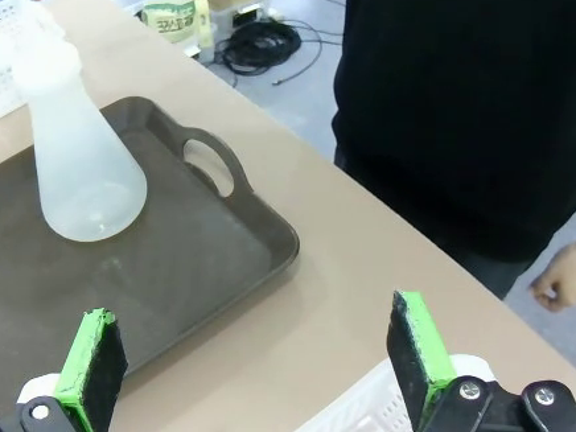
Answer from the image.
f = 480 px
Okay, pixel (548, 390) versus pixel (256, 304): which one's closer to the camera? pixel (548, 390)
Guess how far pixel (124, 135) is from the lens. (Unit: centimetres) 50.7
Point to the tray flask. (81, 157)
